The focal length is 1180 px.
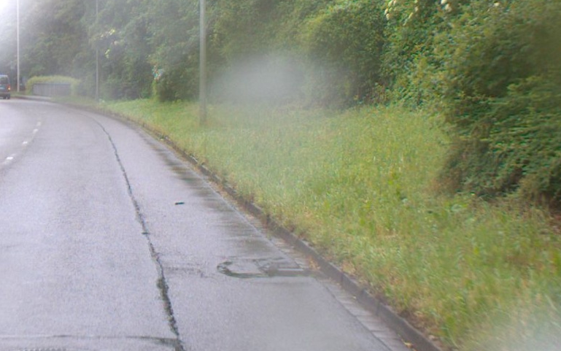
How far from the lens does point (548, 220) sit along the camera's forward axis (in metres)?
9.57

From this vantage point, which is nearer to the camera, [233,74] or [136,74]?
[233,74]

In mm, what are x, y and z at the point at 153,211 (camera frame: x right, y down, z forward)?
(-1520, 423, 14121)

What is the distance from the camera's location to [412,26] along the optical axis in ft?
89.0

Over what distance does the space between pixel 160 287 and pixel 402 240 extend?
6.21 feet

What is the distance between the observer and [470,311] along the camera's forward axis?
6.85 m

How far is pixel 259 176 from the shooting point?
15.6m

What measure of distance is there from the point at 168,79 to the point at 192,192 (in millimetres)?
35411

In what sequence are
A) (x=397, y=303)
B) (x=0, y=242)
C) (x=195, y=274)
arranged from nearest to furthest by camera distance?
(x=397, y=303), (x=195, y=274), (x=0, y=242)

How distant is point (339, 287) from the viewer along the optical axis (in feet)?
31.2

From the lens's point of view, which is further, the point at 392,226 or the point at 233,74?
the point at 233,74

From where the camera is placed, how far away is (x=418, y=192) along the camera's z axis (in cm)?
1199

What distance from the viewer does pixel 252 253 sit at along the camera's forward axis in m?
10.7

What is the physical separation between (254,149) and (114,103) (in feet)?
124

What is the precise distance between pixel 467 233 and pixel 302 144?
10842 millimetres

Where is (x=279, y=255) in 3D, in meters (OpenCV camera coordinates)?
(-0.02, 0.70, 11.13)

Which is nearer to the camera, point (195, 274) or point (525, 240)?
point (525, 240)

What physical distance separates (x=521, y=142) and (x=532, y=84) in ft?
2.37

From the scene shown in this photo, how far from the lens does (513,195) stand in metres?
11.1

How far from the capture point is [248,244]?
11339 millimetres

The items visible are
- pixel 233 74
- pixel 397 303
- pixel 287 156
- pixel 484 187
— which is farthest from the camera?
pixel 233 74

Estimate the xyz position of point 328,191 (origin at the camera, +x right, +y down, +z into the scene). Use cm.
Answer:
(51, 16, 1297)

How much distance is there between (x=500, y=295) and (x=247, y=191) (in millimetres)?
8134
